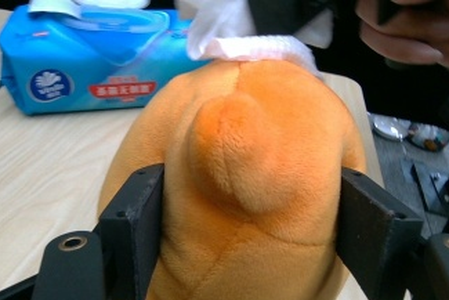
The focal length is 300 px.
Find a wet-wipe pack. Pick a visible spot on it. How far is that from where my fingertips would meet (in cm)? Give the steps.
Where the fingertips would meet: at (243, 186), depth: about 11.4 cm
Wet-wipe pack: at (90, 60), depth: about 25.9 cm
Ahead = object depth - fingertip depth = 25.9 - 11.4 = 14.5 cm
Right of the fingertips: about -12.0 cm
Down from the fingertips: about -10.0 cm
Distance = sqrt(ahead^2 + right^2 + down^2) = sqrt(14.5^2 + (-12.0)^2 + (-10.0)^2) = 21.3 cm
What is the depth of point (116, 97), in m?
0.284
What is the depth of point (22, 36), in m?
0.250
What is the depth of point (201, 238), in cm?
8.0
